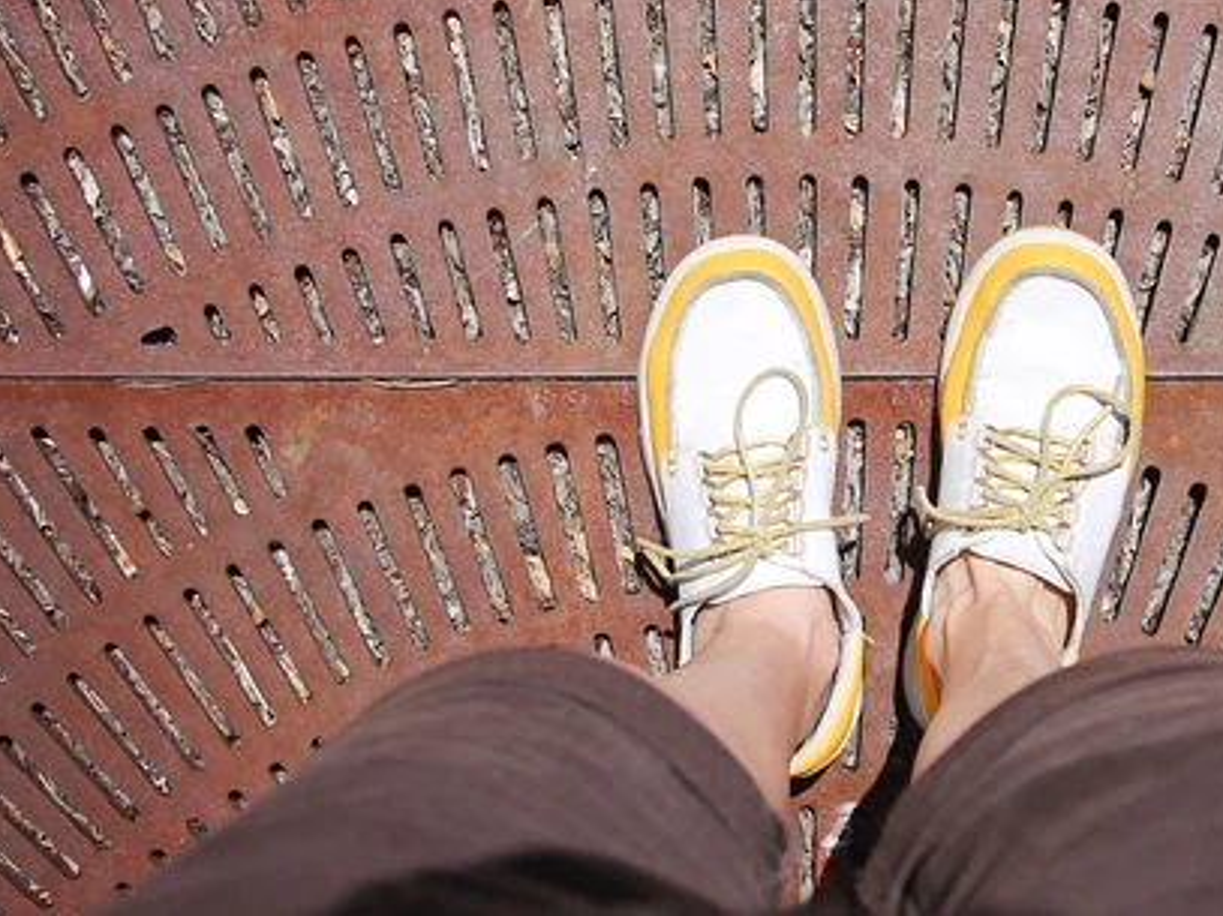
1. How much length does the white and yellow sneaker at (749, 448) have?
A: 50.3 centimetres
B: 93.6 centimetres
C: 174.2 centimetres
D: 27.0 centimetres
D
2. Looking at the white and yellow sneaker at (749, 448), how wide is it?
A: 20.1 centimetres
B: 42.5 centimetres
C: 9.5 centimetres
C
